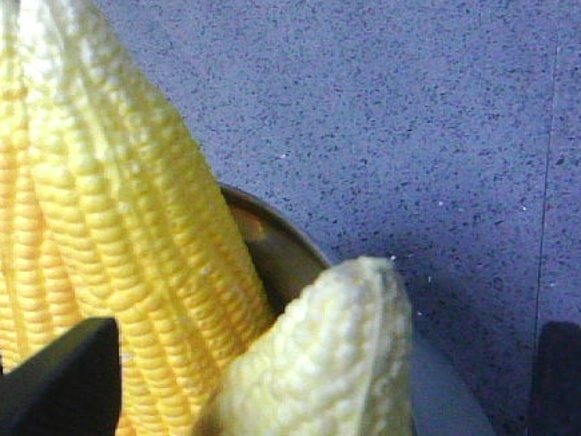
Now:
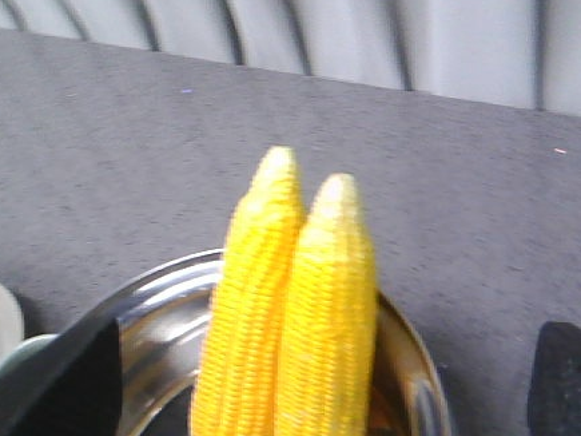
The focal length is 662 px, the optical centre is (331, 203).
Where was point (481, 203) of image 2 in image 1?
[433, 46]
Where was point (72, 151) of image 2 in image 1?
out of view
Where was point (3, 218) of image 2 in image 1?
out of view
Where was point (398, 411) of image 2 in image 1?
hidden
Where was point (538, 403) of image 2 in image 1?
on the gripper
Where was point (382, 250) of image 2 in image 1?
[318, 149]
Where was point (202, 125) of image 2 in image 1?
hidden
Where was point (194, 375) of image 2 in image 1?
hidden
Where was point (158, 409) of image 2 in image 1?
out of view
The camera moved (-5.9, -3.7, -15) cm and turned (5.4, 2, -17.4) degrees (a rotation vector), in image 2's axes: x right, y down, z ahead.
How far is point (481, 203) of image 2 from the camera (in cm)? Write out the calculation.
In image 1: (433, 46)
Lens distortion: small
Corrected for the turn = (433, 46) rotated by (-5.4, -2, 17.4) degrees = (440, 144)
Parallax in y = 144 − 203 = -59 px
Pixels from centre = 144 − 203 = -59 px
Depth = (focal length × move down − pixels from centre × move ahead) ÷ parallax = (662 × (-3.7) − (-59) × (-15)) ÷ (-59) = (-2449.4 − 885) ÷ (-59) = -3334.4 ÷ (-59) = 56.5 cm
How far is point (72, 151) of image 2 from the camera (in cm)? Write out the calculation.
In image 1: out of view, so can't triangulate
Depth by eye ≈ 72.3 cm
